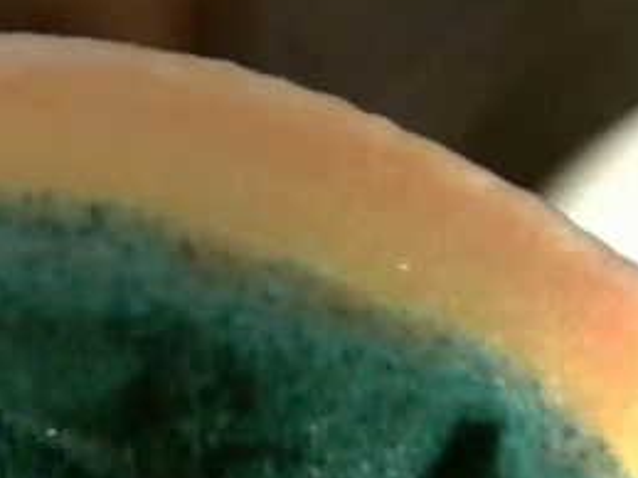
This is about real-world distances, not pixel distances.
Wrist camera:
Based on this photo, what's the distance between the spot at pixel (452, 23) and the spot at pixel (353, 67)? 0.026 m.
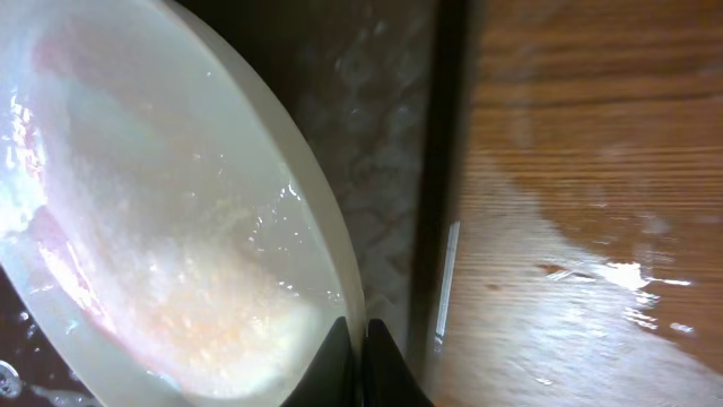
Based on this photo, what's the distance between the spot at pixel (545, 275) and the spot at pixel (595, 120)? 0.068 m.
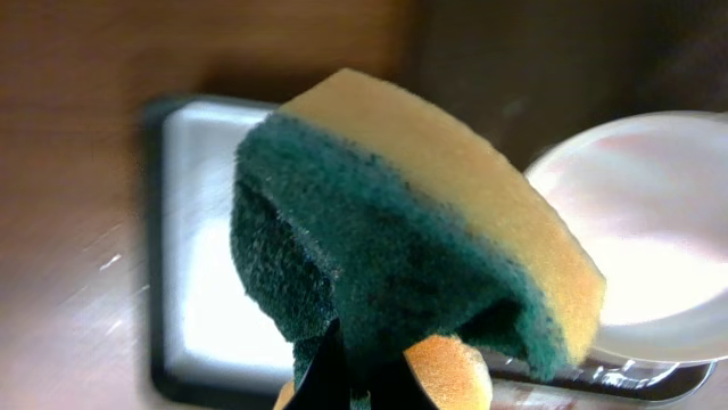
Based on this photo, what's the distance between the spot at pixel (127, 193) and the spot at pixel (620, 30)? 0.420 m.
